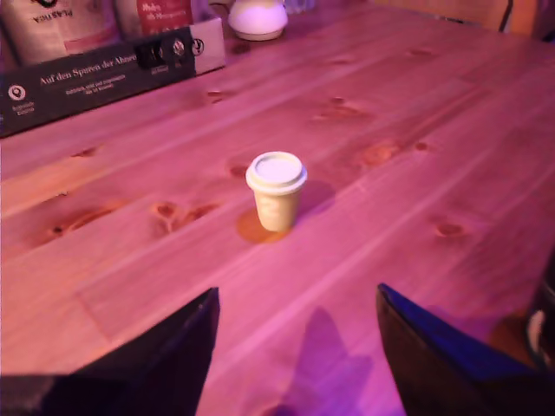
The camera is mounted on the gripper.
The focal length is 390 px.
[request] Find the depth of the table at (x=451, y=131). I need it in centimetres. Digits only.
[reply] 34.3
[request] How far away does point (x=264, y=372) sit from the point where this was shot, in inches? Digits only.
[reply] 7.1
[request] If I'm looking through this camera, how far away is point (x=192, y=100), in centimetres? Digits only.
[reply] 40.0
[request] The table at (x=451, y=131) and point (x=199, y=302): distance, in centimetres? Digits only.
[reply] 30.0
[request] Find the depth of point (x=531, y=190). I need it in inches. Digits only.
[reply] 11.0
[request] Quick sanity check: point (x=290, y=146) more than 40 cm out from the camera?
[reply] No.
